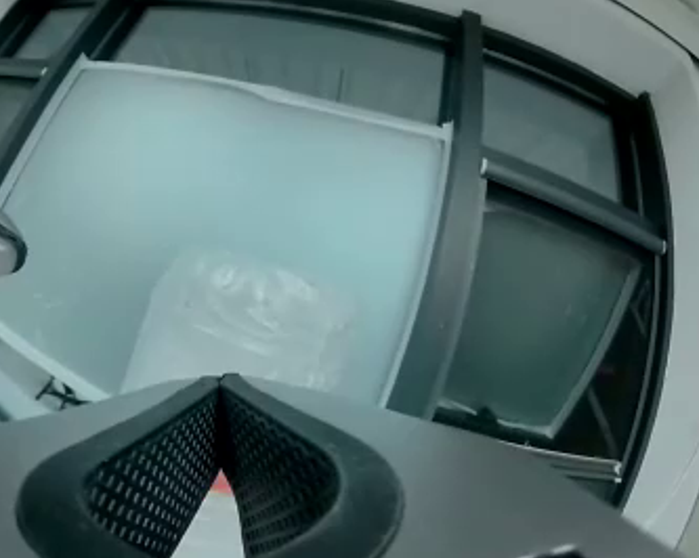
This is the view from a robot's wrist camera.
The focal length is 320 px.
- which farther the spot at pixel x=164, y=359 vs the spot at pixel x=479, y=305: the spot at pixel x=479, y=305
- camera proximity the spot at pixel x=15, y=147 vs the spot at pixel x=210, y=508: the spot at pixel x=210, y=508
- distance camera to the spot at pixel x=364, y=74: 113.1 centimeters
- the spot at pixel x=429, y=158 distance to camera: 103.0 centimeters
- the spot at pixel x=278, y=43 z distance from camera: 109.1 centimeters
